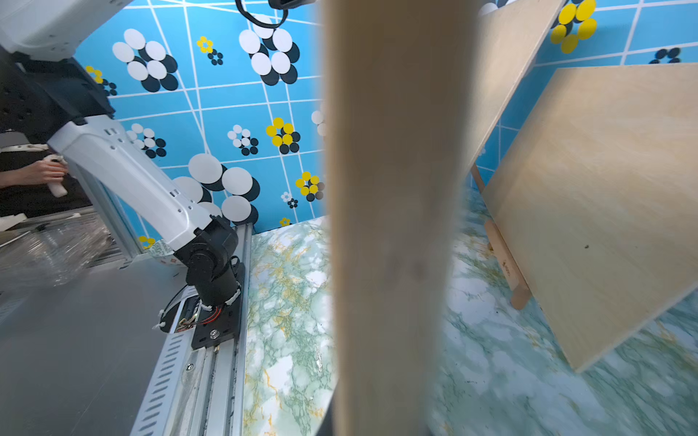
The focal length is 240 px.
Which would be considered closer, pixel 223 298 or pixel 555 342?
pixel 555 342

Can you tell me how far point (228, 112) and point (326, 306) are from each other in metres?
0.509

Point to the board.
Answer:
(392, 189)

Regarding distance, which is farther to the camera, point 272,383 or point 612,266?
point 272,383

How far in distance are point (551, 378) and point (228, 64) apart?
0.809 metres

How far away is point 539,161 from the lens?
0.456 metres

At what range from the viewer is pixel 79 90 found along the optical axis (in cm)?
31.9

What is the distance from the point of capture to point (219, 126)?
0.614 metres

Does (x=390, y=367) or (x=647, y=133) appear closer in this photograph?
(x=390, y=367)

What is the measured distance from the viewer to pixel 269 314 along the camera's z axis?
42.4 centimetres

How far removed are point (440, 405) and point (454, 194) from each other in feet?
1.088

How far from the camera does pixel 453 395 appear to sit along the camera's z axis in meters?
0.299

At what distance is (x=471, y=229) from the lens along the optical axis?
1.977 ft

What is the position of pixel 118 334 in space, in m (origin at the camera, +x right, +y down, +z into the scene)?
(-0.417, 0.192, 0.416)

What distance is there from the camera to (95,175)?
0.334 m

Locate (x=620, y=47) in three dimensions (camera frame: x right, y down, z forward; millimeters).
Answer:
(478, -289, 452)

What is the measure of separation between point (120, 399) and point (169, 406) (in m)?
0.075

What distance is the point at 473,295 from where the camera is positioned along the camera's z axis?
0.430 meters
